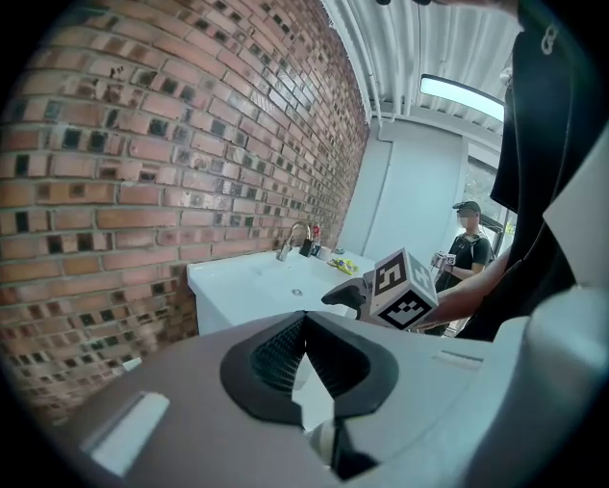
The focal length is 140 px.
Q1. please estimate depth for point (216,123)
A1. approximately 34.0 centimeters

Q2. What is the depth value of point (362,266)?
A2. approximately 136.5 centimeters

Q3. Can you tell how far point (297,244) is from the camera?
A3. approximately 109.5 centimeters

Q4. By how much does the camera's distance to point (389,221) exceed its distance to point (271,231)?
A4. approximately 96.5 centimeters

Q5. Depth of point (179,283) from the viewer?
A5. approximately 43.0 centimeters

Q6. So how far away from us is point (323,248) in this picture?
A6. approximately 114.2 centimeters

Q7. Point (179,283) from point (389,221), distance?
A7. approximately 210.4 centimeters

